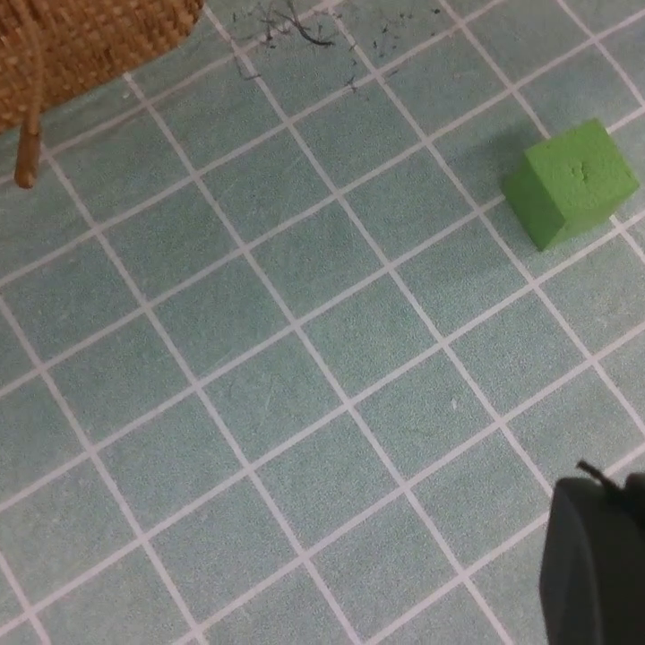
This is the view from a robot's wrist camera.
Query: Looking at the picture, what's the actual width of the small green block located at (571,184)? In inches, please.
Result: About 1.9 inches
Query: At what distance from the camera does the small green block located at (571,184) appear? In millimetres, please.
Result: About 329 millimetres
